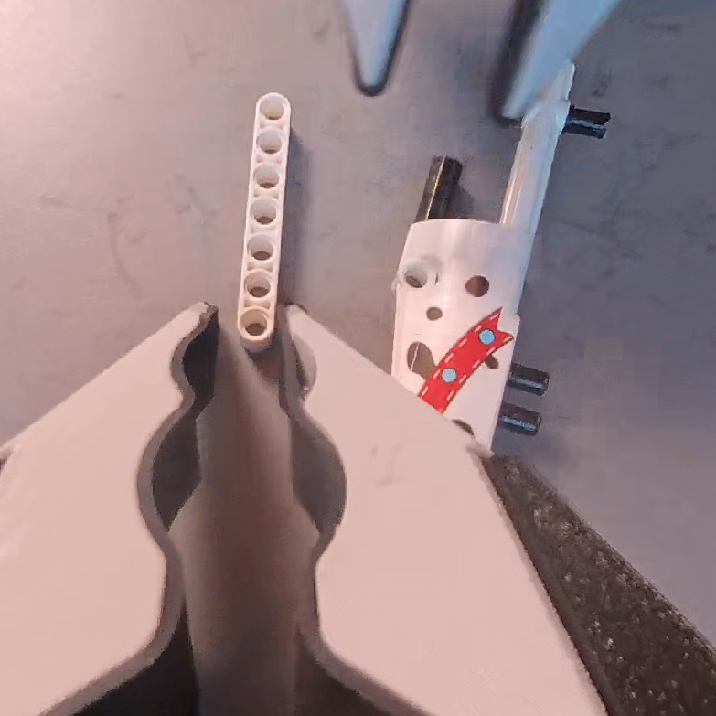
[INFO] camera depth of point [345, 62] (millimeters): 174
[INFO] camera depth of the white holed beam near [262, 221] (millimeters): 159
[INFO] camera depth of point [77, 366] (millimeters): 146
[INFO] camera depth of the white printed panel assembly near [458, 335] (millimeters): 144
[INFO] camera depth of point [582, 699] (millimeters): 69
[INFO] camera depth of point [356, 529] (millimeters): 85
